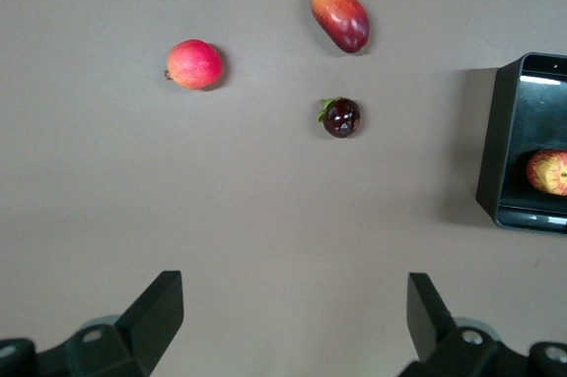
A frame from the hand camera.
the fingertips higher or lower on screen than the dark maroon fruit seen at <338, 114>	lower
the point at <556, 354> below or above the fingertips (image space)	below
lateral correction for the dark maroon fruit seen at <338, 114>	right
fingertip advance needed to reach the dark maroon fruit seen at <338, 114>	41.6 centimetres
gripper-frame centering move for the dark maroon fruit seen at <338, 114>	right by 3.9 centimetres, up by 7.6 centimetres
